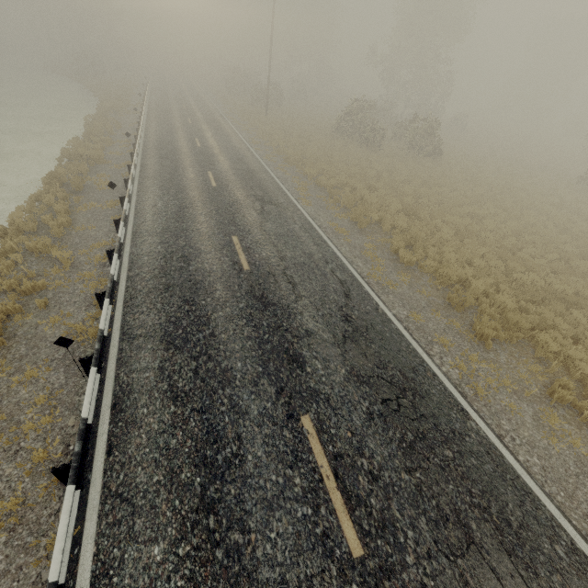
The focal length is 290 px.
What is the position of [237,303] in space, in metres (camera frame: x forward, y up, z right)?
(8.21, -0.27, -1.58)

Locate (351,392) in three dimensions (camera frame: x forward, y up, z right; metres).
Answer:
(6.39, -2.15, 1.25)

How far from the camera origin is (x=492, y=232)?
14.4 metres

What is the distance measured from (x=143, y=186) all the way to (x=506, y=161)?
31065 mm

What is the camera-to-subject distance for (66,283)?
28.1ft

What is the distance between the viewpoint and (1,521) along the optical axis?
4398 mm

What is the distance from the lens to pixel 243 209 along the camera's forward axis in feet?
42.5

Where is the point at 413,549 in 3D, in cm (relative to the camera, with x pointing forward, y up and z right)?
(441, -384, 180)

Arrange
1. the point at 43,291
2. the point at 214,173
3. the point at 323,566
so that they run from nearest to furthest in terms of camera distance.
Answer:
the point at 323,566 → the point at 43,291 → the point at 214,173

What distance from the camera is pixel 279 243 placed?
11.0m

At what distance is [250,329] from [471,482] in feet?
17.9

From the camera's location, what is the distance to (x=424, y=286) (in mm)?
10344

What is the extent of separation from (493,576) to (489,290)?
8.27 metres

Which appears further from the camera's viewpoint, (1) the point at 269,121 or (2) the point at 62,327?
(1) the point at 269,121

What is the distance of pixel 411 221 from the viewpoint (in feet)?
46.9

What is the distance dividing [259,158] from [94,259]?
1357 centimetres

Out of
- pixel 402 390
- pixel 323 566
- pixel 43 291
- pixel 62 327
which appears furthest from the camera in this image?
pixel 43 291

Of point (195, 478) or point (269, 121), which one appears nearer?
point (195, 478)

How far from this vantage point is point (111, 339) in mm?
7000

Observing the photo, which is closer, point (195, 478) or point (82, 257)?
point (195, 478)

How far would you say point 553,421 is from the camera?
6.56m
